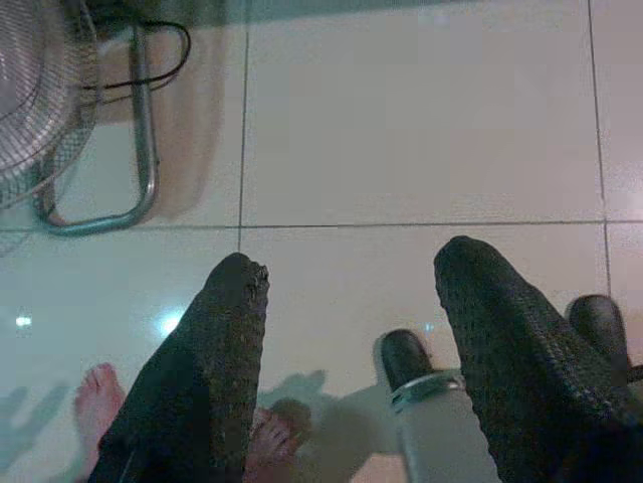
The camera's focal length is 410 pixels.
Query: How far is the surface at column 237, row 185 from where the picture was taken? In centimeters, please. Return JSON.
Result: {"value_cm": 70.2}
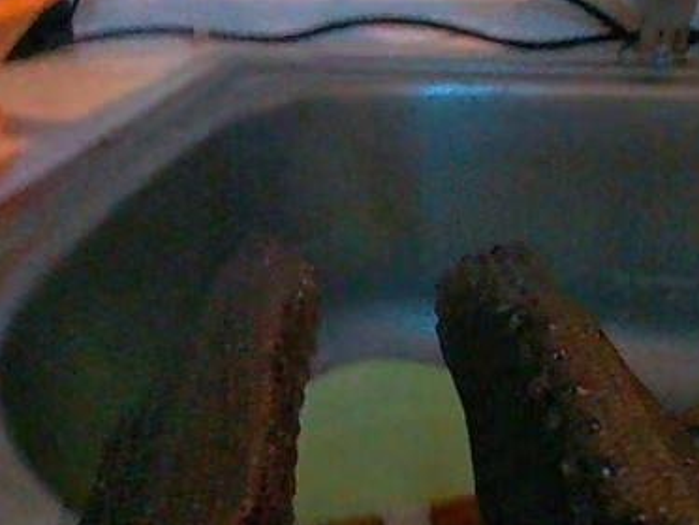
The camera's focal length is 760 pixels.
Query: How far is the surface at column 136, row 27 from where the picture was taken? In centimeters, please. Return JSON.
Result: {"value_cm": 52.3}
